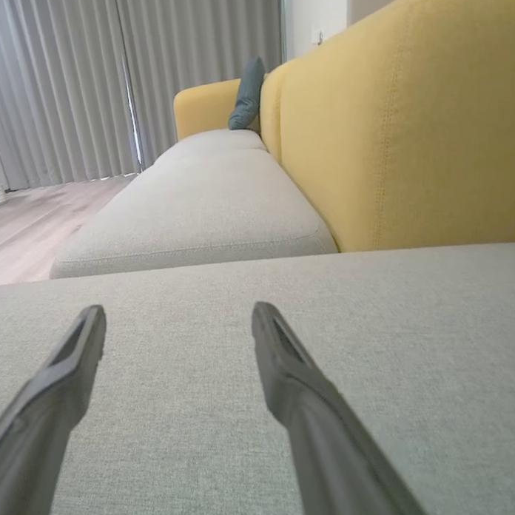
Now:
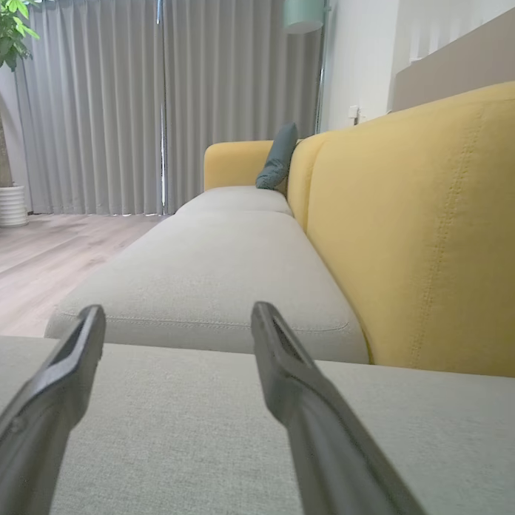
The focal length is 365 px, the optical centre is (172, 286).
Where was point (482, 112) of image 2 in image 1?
[409, 12]
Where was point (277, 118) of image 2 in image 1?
[242, 54]
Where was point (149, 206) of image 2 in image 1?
[126, 165]
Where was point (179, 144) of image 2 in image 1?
[146, 97]
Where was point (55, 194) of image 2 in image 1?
[29, 168]
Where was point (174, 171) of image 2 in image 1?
[145, 125]
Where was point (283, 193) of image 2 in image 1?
[257, 130]
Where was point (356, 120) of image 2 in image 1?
[319, 45]
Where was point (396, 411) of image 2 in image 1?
[348, 274]
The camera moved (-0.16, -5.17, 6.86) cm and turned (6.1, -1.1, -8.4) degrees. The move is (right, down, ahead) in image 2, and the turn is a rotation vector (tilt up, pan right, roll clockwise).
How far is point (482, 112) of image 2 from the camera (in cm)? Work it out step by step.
Match in image 1: (409, 12)
Lens distortion: too large to triangulate
Depth by eye ≈ 41.3 cm
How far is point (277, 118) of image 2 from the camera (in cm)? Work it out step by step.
Match in image 1: (242, 54)
Lens distortion: small
With the camera's turn undone = (242, 54) rotated by (-6.1, 1.1, 8.4) degrees = (274, 116)
Disparity in x = 274 - 277 = -3 px, too small to triangulate
Depth by eye ≈ 339.6 cm
